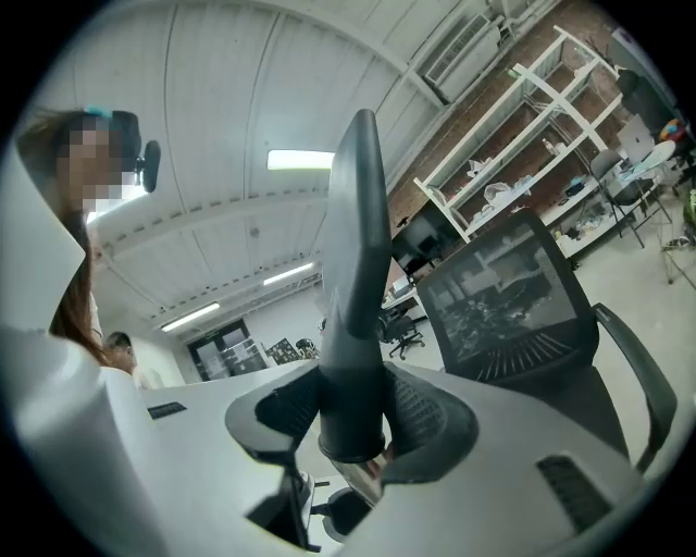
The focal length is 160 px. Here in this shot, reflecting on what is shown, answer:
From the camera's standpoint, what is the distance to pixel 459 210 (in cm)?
229.1

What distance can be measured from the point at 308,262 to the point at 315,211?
62.66 inches

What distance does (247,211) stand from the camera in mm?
1888

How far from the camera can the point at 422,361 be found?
211.1 centimetres

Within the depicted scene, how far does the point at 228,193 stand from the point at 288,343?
6.548 ft

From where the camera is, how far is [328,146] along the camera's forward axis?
1.903 m

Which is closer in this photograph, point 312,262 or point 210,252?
point 210,252

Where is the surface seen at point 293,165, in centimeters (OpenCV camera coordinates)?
(-62.4, -125.5, 149.3)

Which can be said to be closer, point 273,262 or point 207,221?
point 207,221

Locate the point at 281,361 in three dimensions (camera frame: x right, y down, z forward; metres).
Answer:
(-0.810, 0.910, 1.713)

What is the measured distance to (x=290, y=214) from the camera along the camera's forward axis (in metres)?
2.740

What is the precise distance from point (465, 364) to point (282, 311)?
569.7cm

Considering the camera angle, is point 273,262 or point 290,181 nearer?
point 290,181

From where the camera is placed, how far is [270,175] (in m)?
1.829

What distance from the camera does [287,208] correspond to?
2.561m

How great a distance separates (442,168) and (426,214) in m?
0.748

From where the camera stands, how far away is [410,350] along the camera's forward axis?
262.7 centimetres

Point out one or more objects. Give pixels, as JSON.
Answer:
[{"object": "nozzle", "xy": [353, 284]}]
